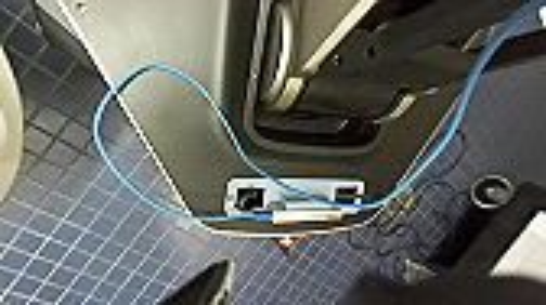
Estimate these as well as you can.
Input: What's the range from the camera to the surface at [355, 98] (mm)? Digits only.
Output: 328
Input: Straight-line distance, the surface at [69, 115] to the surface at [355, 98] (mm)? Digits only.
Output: 569
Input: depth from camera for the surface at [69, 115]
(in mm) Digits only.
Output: 590
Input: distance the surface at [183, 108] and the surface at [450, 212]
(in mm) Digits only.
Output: 1140
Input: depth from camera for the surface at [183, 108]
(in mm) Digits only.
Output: 343
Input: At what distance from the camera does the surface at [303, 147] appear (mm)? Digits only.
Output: 383
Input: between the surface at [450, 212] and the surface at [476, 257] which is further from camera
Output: surface at [450, 212]
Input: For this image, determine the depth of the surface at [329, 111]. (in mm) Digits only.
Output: 342
